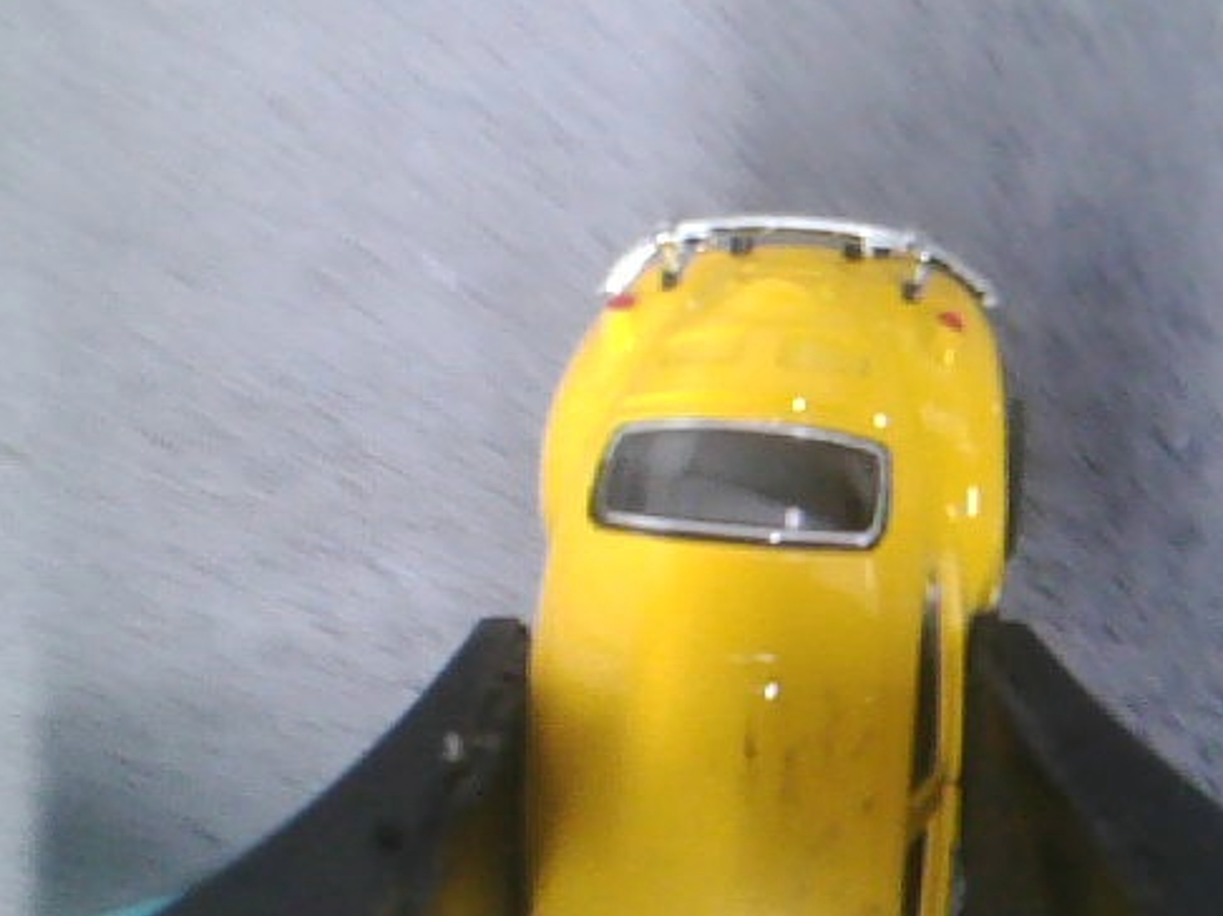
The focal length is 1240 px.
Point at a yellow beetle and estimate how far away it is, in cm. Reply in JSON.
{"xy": [776, 446], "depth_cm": 11.0}
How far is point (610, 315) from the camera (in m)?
0.128
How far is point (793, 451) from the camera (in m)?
0.110
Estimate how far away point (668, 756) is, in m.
0.086
